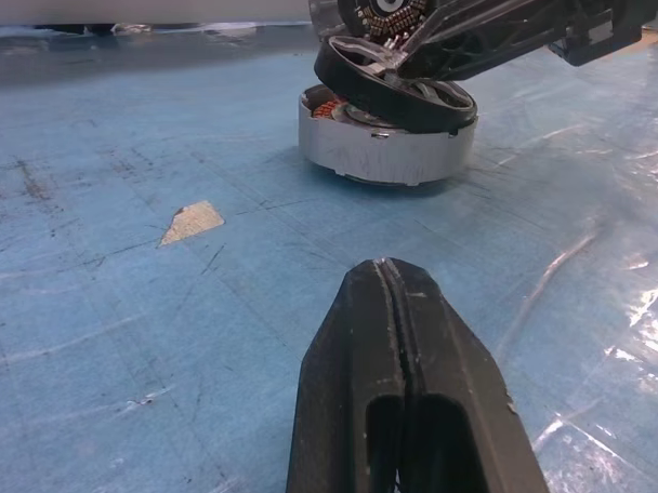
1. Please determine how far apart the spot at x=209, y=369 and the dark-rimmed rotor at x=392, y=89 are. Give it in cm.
Around 13.4 centimeters.
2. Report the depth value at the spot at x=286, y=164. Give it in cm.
Around 24.0 centimeters.
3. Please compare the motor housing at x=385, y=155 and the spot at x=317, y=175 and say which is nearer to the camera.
The motor housing at x=385, y=155.
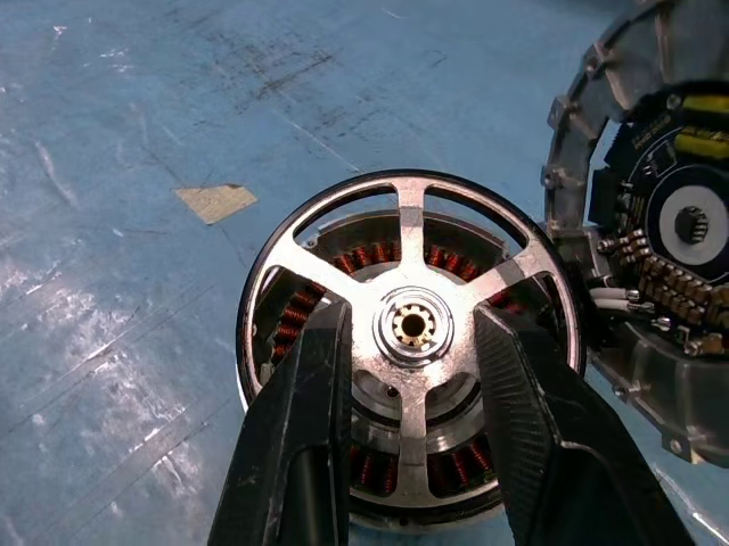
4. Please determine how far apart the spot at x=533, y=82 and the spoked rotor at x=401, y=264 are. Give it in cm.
Around 20.0 centimeters.
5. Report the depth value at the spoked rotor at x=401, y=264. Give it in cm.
Around 10.4 centimeters.
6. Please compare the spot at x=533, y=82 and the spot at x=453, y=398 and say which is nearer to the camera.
The spot at x=453, y=398.
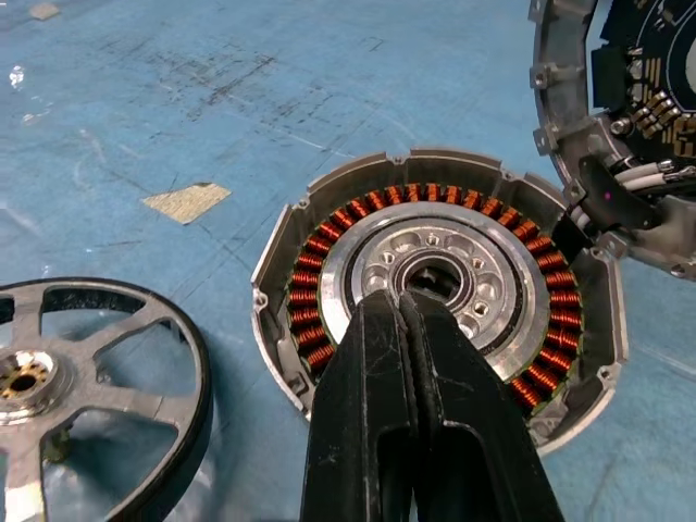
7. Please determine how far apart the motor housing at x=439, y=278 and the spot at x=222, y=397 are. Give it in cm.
Around 7.3 centimeters.
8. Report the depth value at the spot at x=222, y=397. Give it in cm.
Around 12.9 centimeters.
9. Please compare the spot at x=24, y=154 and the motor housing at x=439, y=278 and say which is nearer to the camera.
The motor housing at x=439, y=278.
